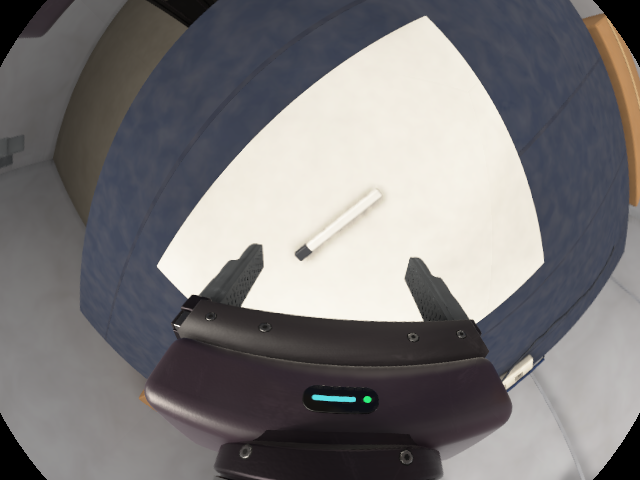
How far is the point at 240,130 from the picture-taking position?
252mm

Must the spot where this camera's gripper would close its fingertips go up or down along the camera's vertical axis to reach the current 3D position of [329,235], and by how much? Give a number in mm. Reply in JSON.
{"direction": "up", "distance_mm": 23}

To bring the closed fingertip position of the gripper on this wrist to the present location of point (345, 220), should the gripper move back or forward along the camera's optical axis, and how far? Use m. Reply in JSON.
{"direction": "forward", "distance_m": 0.117}

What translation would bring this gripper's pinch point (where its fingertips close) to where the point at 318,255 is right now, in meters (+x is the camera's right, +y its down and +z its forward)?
(-0.014, 0.005, 0.149)

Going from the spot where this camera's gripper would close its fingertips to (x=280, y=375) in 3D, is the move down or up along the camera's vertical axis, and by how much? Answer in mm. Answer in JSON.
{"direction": "down", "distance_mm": 19}

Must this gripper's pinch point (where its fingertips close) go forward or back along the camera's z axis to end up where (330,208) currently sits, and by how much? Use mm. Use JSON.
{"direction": "forward", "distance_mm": 122}

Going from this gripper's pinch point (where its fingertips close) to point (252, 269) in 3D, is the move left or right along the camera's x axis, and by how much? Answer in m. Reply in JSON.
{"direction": "left", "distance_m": 0.057}

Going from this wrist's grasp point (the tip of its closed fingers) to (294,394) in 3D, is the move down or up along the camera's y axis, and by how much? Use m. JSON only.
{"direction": "down", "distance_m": 0.021}

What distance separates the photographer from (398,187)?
0.884 ft

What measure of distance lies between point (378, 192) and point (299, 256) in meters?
0.136

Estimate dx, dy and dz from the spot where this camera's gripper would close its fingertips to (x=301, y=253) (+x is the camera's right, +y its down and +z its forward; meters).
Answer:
(-0.037, 0.002, 0.137)

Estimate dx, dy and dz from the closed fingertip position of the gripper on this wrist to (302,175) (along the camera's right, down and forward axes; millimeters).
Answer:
(-34, -99, 108)

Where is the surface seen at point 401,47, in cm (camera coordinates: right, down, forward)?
(10.7, -25.2, 19.4)

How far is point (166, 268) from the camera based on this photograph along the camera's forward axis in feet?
1.111

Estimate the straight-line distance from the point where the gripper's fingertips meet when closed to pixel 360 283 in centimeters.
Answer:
17.8

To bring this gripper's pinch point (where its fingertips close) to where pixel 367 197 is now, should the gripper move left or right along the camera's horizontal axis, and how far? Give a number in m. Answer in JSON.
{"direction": "right", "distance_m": 0.048}

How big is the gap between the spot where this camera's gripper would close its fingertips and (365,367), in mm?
109

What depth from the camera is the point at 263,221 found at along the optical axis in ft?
0.971
